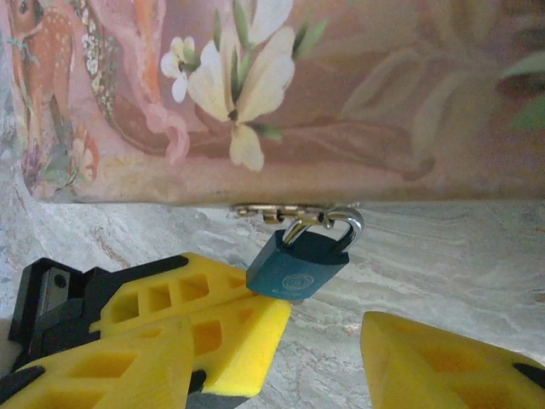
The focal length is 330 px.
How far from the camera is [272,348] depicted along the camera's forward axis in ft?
0.398

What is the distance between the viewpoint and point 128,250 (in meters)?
0.266

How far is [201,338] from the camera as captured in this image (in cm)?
11.2

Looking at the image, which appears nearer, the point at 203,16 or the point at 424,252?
the point at 203,16

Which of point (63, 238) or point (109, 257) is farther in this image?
point (63, 238)

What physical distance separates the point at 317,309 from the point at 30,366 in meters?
0.117

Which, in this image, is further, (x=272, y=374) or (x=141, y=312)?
(x=272, y=374)

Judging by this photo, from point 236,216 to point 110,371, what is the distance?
11.6 cm

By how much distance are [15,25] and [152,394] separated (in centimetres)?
13.3

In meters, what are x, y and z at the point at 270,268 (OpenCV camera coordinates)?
(-0.001, 0.019, 0.098)

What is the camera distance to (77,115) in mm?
98

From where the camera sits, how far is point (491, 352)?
0.221ft

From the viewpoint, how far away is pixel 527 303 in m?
0.107

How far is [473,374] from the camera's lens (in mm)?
60

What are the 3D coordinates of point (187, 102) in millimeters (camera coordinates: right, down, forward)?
(-18, -21, 69)

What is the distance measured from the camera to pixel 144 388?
2.45 inches

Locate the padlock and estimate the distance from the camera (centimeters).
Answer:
(298,265), 9.6 centimeters
